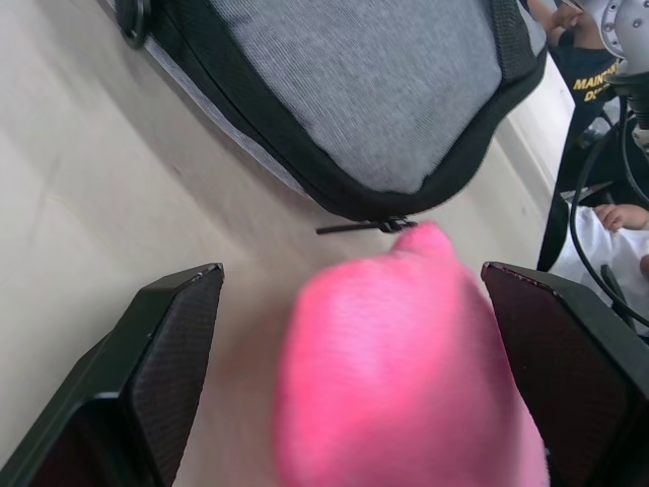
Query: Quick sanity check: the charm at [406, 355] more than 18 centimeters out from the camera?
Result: no
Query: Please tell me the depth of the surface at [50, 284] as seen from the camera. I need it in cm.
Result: The surface at [50, 284] sits about 9.2 centimeters away.
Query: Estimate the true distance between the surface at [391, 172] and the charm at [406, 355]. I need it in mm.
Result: Approximately 64 millimeters.
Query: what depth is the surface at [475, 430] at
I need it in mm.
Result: I'd estimate 80 millimeters.
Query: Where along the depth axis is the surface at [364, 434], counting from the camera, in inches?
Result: Somewhere near 2.9 inches.
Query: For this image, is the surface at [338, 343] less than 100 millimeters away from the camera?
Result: yes
